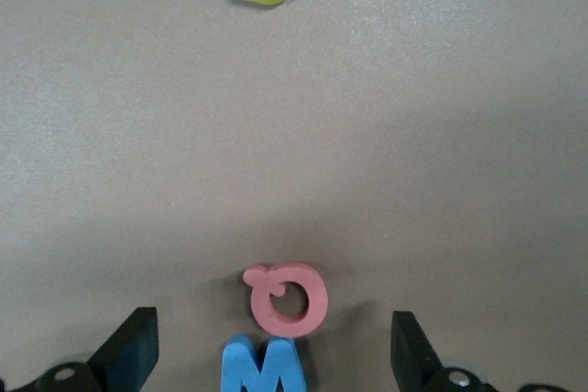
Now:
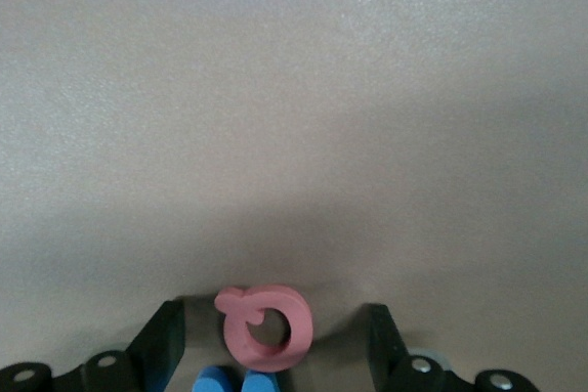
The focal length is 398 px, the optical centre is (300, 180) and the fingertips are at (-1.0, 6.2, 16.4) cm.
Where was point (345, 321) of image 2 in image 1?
[358, 296]
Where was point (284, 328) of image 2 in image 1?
[303, 299]
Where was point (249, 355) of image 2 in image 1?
[272, 323]
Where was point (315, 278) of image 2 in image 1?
[329, 257]
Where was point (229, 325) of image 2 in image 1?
[256, 297]
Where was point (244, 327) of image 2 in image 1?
[268, 298]
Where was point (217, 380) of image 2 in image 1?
[245, 344]
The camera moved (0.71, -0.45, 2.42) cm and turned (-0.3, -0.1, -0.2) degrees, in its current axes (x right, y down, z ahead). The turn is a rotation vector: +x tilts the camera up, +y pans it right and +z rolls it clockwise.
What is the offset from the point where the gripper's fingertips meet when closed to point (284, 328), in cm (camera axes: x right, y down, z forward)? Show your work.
Match in image 1: (303, 299)
Lens distortion: small
Corrected for the turn = (303, 299) rotated by (0.3, 0.1, 0.2) degrees = (303, 297)
Parallax in y = 297 − 328 = -31 px
Pixels from centre = 297 − 180 = 117 px
Depth = (focal length × move down − pixels from centre × move ahead) ÷ parallax = (398 × (-0.45) − 117 × 2.42) ÷ (-31) = (-179.1 − 283.14) ÷ (-31) = -462.24 ÷ (-31) = 14.9 cm
Right of the camera = (x − centre x) × depth ÷ focal length = (284 − 300) × 14.9 ÷ 398 = -0.6 cm
Down from the camera = (y − centre y) × depth ÷ focal length = (328 − 180) × 14.9 ÷ 398 = 5.5 cm
From the fingertips = (right, down, depth) − fingertips = (-0.6, 5.5, 14.9) − (-1.0, 6.2, 16.4) = (0.4, -0.7, -1.5) cm
Is that point where the fingertips would close? yes
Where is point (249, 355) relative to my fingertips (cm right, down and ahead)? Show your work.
Match in image 1: (272, 323)
Lens distortion: small
Corrected for the turn = (272, 323) rotated by (0.3, 0.1, 0.2) degrees = (272, 321)
Parallax in y = 321 − 355 = -34 px
Pixels from centre = 321 − 180 = 141 px
Depth = (focal length × move down − pixels from centre × move ahead) ÷ parallax = (398 × (-0.45) − 141 × 2.42) ÷ (-34) = (-179.1 − 341.22) ÷ (-34) = -520.32 ÷ (-34) = 15.3 cm
Right of the camera = (x − centre x) × depth ÷ focal length = (249 − 300) × 15.3 ÷ 398 = -2.0 cm
Down from the camera = (y − centre y) × depth ÷ focal length = (355 − 180) × 15.3 ÷ 398 = 6.7 cm
From the fingertips = (right, down, depth) − fingertips = (-2.0, 6.7, 15.3) − (-1.0, 6.2, 16.4) = (-1.0, 0.5, -1.1) cm
Is that point where the fingertips would close? yes
